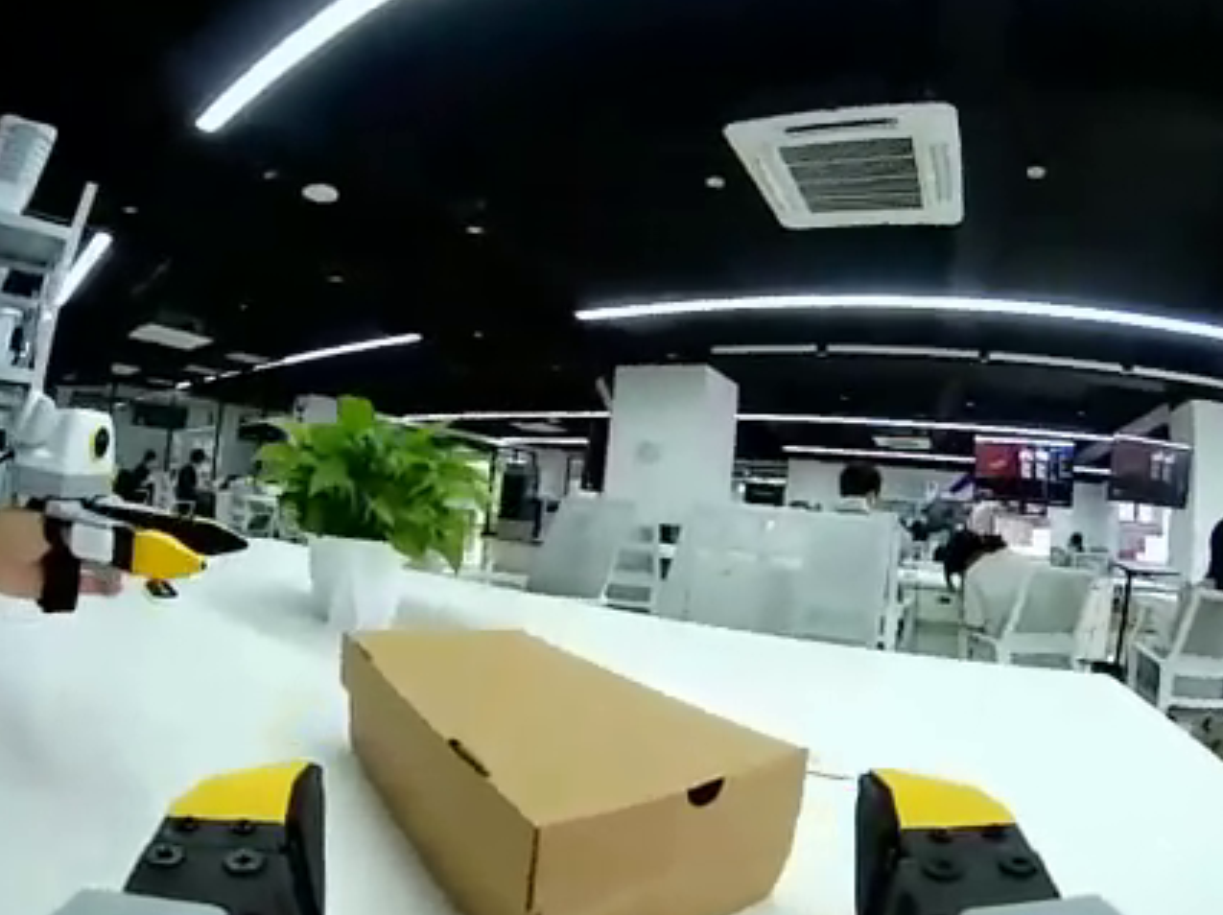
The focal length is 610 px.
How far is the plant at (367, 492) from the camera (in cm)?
88.2
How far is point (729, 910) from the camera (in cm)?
25.2
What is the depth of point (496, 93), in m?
2.233
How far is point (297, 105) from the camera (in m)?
2.239
